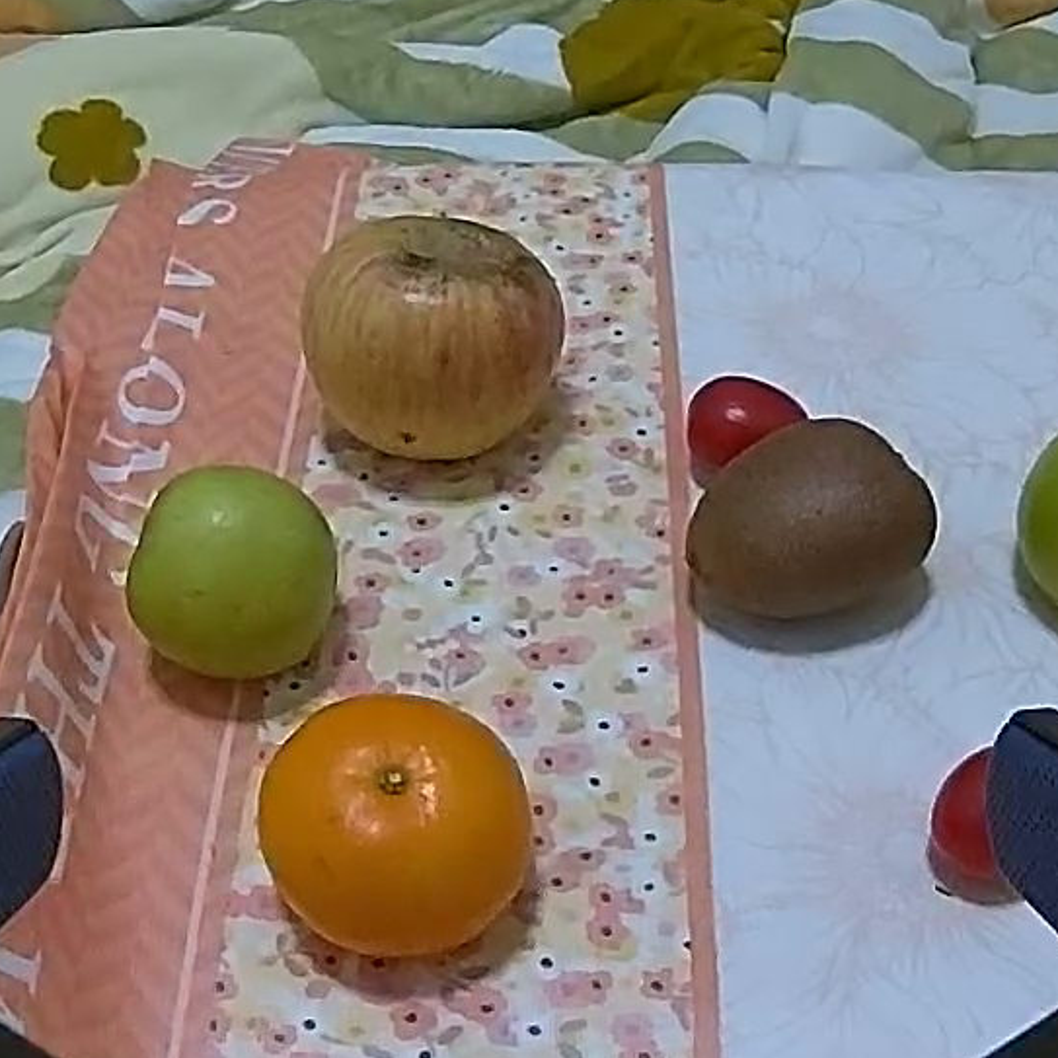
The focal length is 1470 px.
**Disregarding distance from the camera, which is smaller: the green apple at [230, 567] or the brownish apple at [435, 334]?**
The green apple

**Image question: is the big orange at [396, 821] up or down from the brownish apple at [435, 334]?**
Down

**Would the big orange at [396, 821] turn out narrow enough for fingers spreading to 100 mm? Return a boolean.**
True

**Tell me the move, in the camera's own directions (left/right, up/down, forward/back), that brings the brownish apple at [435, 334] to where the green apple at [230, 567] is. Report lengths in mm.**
Left 45 mm, then down 56 mm, then back 42 mm

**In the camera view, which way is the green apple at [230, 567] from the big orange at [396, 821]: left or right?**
Left

